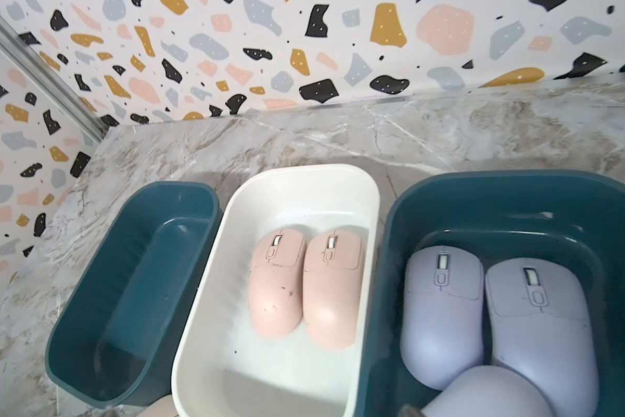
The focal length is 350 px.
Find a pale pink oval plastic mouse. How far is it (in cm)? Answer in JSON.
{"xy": [273, 279], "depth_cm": 34.4}
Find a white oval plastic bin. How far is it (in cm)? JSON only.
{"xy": [263, 394], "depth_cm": 32.9}
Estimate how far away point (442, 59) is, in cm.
40.9
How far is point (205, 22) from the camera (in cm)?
49.7
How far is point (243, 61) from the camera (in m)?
0.525
